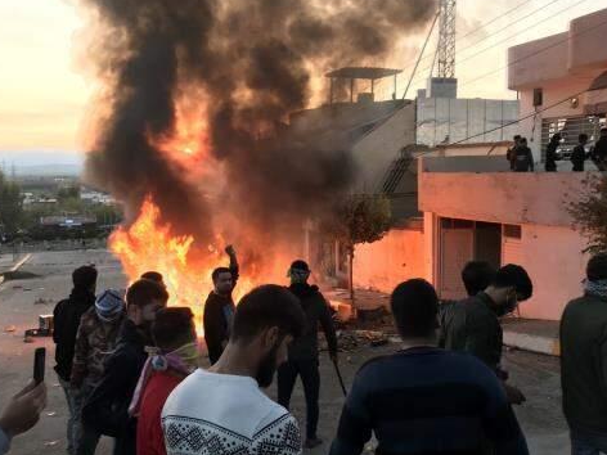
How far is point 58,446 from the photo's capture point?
20.7ft

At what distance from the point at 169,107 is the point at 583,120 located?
9940 millimetres

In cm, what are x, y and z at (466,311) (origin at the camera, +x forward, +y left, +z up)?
(389, -95, -49)

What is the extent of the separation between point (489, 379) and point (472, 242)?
1520 centimetres

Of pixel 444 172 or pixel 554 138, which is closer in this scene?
pixel 554 138

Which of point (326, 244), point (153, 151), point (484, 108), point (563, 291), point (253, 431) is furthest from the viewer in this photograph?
point (484, 108)

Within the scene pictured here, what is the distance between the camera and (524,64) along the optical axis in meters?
17.5

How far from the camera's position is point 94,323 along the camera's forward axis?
16.0ft

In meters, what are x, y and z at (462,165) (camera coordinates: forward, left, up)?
(17.34, -4.12, 1.62)

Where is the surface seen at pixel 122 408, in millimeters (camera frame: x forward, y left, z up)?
(3523, 964, -964)

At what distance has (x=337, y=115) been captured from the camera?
922 inches

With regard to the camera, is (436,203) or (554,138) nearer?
(554,138)

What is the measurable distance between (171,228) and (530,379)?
907 cm

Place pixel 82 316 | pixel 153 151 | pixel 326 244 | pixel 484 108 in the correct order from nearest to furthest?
pixel 82 316 → pixel 153 151 → pixel 326 244 → pixel 484 108

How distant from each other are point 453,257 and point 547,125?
13.9 ft

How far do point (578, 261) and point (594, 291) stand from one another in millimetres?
9390

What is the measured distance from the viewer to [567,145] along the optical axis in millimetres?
16674

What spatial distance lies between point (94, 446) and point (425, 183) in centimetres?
1354

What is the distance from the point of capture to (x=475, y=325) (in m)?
3.84

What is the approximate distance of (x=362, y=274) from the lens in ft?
71.4

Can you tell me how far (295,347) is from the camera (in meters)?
6.02

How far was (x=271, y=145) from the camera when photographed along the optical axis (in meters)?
17.2

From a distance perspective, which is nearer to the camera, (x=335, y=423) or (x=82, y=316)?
(x=82, y=316)
